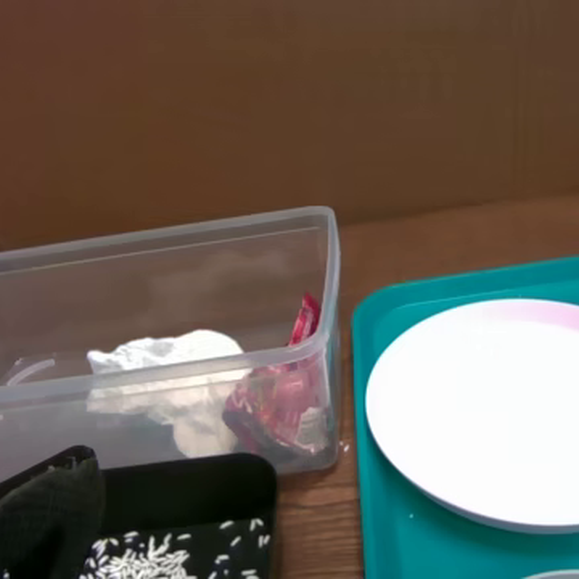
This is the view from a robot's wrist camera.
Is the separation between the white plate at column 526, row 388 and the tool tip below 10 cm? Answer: no
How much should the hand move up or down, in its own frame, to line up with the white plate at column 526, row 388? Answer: 12.8 cm down
